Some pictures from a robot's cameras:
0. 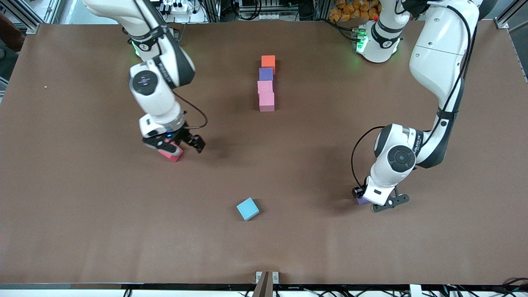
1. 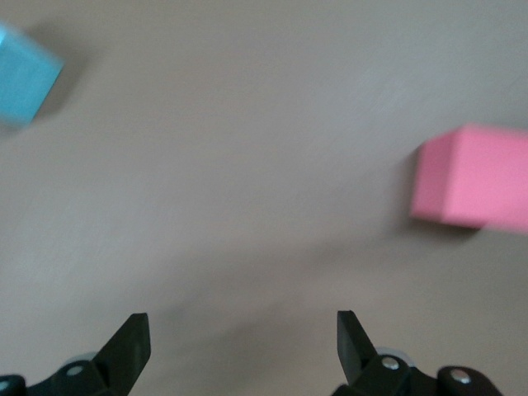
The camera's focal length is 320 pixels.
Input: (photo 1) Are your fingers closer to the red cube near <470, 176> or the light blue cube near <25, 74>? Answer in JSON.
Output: {"answer": "red cube"}
